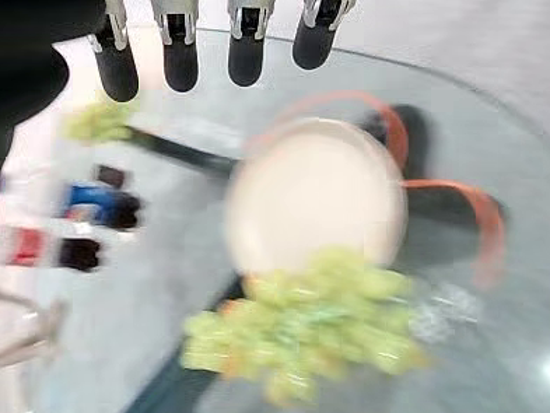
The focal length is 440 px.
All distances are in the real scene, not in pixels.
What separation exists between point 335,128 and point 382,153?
0.059 metres

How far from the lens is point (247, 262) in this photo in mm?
470

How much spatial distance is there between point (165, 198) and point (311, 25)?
0.490 meters

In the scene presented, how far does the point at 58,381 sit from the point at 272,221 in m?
0.476

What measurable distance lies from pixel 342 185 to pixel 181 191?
26.8 cm

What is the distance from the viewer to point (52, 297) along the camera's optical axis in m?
0.739

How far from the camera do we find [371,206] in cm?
41.5

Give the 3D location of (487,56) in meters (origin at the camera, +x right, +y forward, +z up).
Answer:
(0.356, 0.797, 0.256)

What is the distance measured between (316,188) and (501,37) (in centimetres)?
54.5

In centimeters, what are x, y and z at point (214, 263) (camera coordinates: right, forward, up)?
(-7.6, 55.4, -7.3)

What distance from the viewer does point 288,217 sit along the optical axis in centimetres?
46.5

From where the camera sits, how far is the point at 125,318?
0.620m

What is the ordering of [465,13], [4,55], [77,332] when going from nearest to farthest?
[4,55] < [77,332] < [465,13]

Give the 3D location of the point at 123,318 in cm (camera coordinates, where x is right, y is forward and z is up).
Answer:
(-21.7, 62.2, -16.2)

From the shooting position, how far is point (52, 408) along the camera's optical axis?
671 millimetres

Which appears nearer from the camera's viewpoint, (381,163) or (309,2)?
(309,2)

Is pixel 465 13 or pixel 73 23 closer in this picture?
pixel 73 23

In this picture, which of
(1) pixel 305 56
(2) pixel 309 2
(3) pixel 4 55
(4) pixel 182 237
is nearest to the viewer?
(3) pixel 4 55

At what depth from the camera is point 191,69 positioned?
179mm

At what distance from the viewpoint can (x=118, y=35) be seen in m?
0.146

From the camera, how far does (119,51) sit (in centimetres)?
15.4

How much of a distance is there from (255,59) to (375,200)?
0.250 meters
